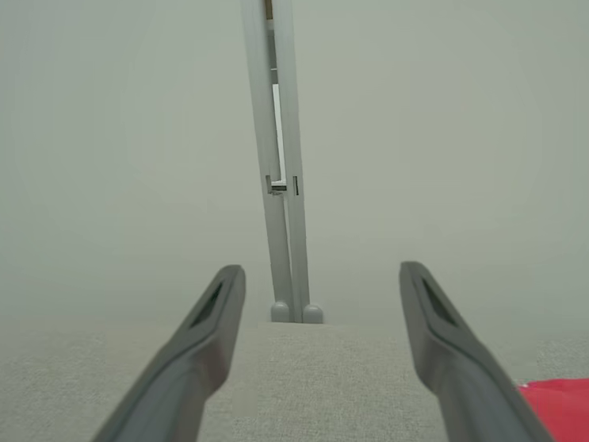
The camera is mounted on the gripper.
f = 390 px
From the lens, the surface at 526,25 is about 23 in away.
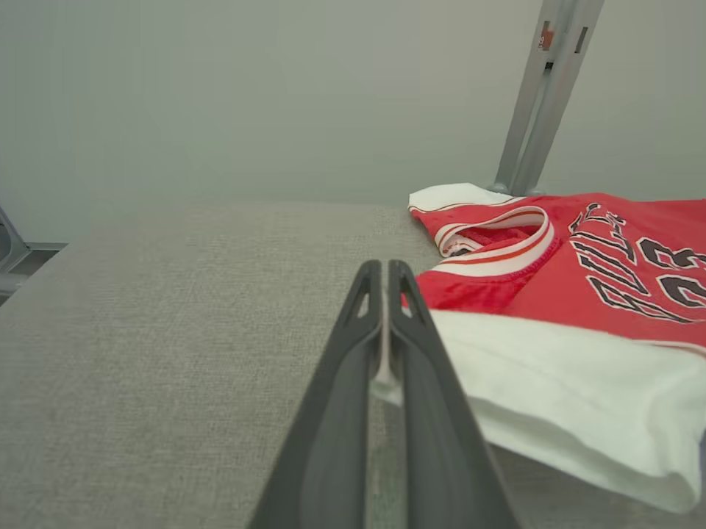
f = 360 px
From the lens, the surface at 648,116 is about 22 in away.
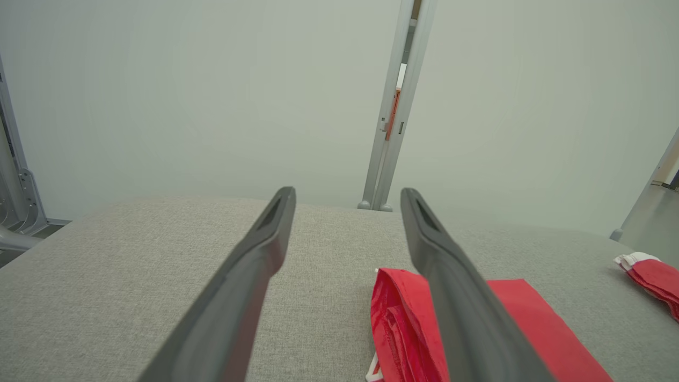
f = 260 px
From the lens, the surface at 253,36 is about 25 in away.
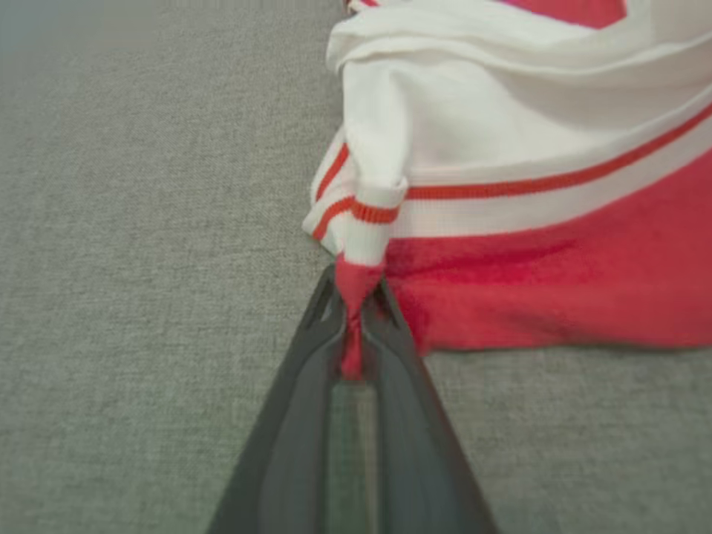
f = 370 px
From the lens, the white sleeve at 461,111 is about 4 in away.
